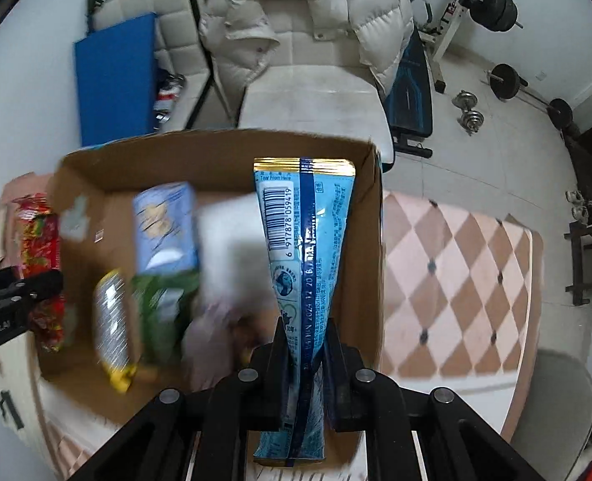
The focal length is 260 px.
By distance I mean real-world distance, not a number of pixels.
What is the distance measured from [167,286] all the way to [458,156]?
4.376 feet

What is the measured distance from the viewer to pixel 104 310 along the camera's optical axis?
0.207 m

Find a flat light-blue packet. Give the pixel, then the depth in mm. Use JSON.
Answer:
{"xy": [303, 243], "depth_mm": 86}

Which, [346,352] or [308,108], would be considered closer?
[346,352]

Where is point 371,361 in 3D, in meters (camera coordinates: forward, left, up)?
(0.155, -0.051, -0.082)

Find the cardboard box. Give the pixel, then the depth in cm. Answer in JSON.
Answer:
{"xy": [224, 151], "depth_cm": 19.1}

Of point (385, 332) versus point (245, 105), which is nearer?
point (385, 332)

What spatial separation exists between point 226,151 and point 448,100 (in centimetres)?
151.8

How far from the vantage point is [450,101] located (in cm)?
112.7

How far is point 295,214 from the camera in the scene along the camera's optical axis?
0.278ft

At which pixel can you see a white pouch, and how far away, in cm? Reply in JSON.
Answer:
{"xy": [228, 247], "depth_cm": 20.1}

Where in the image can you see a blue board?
(114, 76)

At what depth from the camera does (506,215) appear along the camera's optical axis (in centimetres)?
99.7

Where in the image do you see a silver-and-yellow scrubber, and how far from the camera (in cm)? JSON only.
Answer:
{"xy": [111, 326], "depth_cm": 21.1}

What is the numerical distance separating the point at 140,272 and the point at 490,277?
0.395 metres

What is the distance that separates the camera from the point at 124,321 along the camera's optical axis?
22.9 cm

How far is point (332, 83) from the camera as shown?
2.125 ft

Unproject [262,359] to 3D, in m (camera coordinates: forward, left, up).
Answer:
(0.082, 0.012, -0.041)

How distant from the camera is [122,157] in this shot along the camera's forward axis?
19.5cm

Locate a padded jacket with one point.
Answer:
[329,9]

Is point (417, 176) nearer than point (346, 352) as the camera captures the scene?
No

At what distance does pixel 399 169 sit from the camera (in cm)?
102.0

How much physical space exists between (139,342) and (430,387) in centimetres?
33.2
